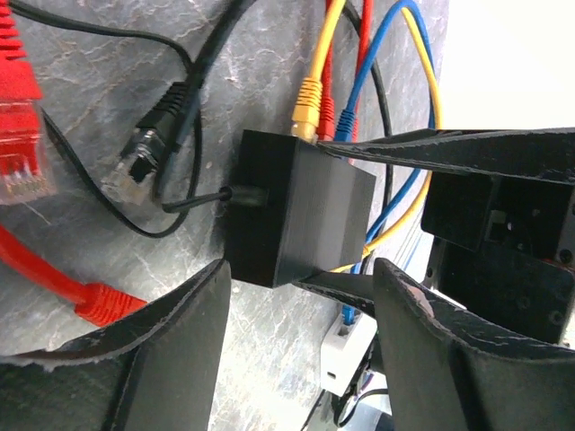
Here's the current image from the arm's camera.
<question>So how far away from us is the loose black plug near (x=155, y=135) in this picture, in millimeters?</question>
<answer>120 millimeters.</answer>
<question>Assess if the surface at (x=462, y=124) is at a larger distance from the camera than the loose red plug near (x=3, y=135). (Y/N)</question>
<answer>Y.</answer>
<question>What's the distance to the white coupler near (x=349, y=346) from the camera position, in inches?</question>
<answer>14.1 inches.</answer>
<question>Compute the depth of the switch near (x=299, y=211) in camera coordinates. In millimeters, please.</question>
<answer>182 millimeters.</answer>
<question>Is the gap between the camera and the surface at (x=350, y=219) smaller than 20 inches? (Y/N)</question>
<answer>Y.</answer>
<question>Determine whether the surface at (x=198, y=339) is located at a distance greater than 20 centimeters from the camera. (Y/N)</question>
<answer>N.</answer>
